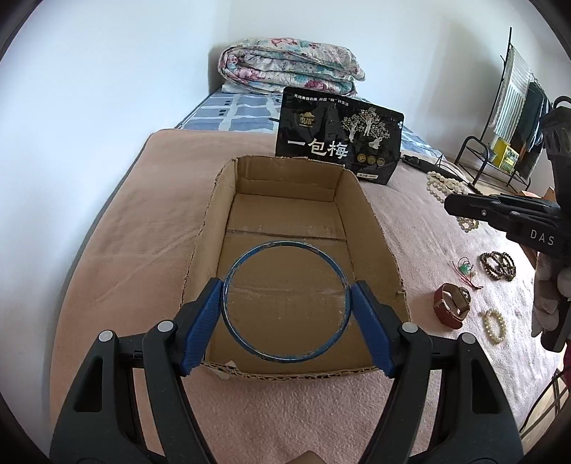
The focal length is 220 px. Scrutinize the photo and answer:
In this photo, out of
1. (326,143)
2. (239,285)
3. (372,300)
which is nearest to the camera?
(372,300)

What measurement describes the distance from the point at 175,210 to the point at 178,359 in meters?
0.265

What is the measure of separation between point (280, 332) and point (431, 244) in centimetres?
28.1

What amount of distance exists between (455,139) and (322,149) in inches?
88.26

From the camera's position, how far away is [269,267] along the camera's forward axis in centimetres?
23.9

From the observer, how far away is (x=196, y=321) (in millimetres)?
78

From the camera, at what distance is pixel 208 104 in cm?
75.0

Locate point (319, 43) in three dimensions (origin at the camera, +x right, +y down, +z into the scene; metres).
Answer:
(0.164, -0.918, 0.783)

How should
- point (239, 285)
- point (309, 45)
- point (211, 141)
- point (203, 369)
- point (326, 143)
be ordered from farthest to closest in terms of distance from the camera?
point (309, 45) → point (211, 141) → point (326, 143) → point (239, 285) → point (203, 369)

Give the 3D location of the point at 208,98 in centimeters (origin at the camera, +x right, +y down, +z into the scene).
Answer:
(-35.3, -60.2, 83.2)

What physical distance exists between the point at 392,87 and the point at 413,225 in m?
1.620

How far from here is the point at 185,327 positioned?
7.3cm

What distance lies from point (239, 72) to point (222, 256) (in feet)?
3.189

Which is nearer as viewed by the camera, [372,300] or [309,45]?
[372,300]

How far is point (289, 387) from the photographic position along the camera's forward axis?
0.158 m

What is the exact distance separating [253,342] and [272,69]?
1.102 metres

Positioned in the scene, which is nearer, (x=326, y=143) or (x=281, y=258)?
(x=281, y=258)

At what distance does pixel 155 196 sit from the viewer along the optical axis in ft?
0.983

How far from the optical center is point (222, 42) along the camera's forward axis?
2.872 feet

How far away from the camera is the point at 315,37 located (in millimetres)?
1048

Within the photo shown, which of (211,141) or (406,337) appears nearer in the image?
(406,337)

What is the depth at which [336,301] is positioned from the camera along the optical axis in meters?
0.217

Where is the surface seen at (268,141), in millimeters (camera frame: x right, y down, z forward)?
(-38, -200, 465)
